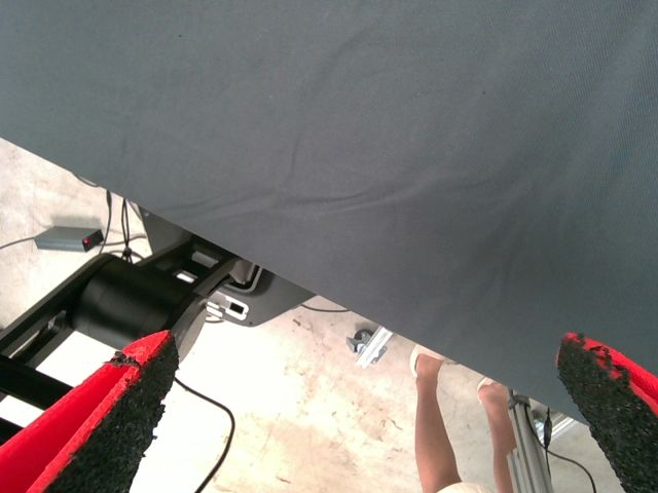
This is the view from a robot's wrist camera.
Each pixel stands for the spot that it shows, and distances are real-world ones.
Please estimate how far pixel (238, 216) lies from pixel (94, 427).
22.6cm

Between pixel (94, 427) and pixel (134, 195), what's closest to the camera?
Pixel (94, 427)

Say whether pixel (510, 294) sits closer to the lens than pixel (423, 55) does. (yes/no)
No

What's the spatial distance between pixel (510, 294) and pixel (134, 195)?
28.1cm

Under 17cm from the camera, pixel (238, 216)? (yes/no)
No

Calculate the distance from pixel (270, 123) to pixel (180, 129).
6.5cm

